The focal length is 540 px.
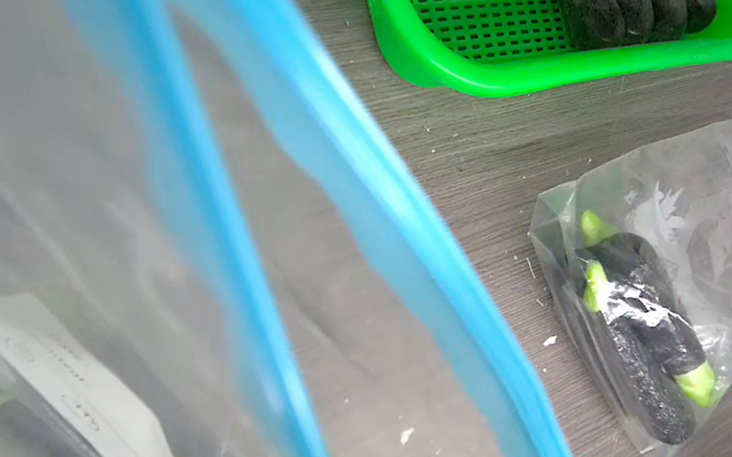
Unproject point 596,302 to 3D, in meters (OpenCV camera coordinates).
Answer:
(0.159, 0.048, 0.350)

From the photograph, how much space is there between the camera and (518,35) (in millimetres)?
417

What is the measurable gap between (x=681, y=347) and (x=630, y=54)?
18.7cm

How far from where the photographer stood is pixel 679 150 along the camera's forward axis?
428 mm

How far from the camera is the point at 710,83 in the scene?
0.499 m

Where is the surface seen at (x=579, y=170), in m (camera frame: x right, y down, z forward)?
(0.176, -0.044, 0.431)

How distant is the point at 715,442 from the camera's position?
446 mm

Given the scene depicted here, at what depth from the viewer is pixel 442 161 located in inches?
15.40

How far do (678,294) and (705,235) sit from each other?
0.298 feet

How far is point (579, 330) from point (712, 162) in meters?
0.200

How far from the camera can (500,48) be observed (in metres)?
0.411

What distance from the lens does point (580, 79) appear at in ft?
1.067

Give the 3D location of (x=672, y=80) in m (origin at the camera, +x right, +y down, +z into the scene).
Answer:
(0.280, -0.125, 0.480)

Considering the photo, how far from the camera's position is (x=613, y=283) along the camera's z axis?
1.142 ft

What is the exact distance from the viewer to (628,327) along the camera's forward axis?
351 mm
